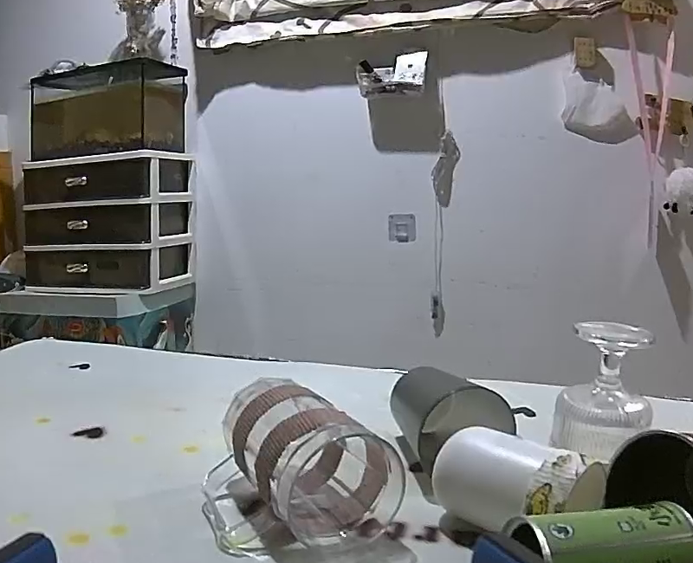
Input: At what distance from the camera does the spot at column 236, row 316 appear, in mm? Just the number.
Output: 1411
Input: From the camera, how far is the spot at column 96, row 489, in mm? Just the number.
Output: 413
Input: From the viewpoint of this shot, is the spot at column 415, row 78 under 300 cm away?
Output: yes
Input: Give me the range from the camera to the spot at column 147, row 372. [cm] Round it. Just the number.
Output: 70
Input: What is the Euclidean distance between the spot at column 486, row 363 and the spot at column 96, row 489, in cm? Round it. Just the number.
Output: 98
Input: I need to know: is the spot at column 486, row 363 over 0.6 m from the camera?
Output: yes
